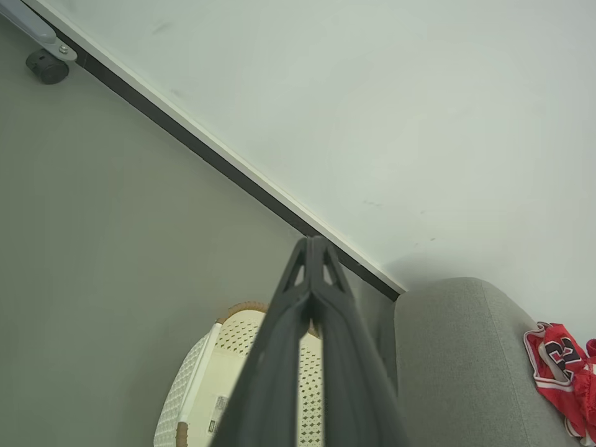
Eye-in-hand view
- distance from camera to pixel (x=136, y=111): 0.663 metres
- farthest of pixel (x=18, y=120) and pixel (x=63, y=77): Pixel (x=63, y=77)
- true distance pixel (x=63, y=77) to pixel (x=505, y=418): 0.991 metres
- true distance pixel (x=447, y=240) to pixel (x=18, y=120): 0.909 metres
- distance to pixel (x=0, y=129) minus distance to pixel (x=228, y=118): -0.181 metres
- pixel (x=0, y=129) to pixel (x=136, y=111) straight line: 0.249 metres
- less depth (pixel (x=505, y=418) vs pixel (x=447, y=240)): Pixel (x=505, y=418)
